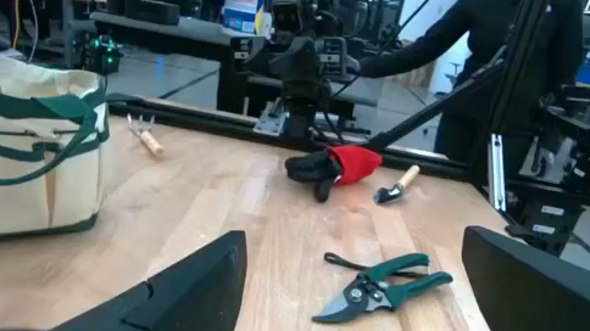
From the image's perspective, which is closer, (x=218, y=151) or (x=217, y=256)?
(x=217, y=256)

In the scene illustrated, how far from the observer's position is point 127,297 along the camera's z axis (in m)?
0.07

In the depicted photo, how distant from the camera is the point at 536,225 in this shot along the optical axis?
0.78 metres

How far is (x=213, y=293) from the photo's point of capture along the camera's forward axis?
8.1 cm

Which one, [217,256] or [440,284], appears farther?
[440,284]

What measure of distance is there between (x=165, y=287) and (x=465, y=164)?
819 mm

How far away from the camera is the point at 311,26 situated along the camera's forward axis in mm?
584

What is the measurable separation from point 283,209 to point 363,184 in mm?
189

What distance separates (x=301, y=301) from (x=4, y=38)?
460.8cm

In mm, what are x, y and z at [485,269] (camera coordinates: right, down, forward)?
(46, 25, 92)

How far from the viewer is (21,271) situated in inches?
13.09

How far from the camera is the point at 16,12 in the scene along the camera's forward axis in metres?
3.69

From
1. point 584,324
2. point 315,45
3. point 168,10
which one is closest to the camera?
point 584,324

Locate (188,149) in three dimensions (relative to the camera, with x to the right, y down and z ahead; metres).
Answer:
(-0.175, -0.027, 0.665)

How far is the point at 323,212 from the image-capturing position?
1.744 feet

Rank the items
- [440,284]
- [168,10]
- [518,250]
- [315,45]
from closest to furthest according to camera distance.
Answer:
[518,250], [440,284], [315,45], [168,10]

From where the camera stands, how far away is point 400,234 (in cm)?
50.8

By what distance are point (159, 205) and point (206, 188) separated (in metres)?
0.08

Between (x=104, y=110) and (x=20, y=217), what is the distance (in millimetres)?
118

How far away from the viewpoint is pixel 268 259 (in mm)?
406

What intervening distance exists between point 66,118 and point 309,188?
347mm

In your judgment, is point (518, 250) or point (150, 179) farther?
point (150, 179)

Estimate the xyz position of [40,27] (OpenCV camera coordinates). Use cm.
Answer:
(-247.8, -135.0, 399.0)
